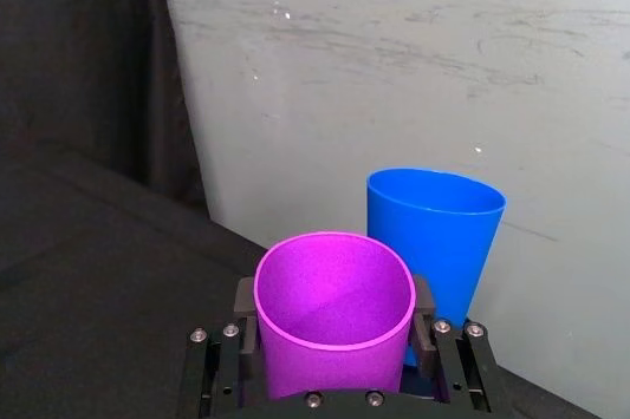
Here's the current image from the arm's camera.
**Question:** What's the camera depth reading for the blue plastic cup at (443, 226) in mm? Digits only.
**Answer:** 211

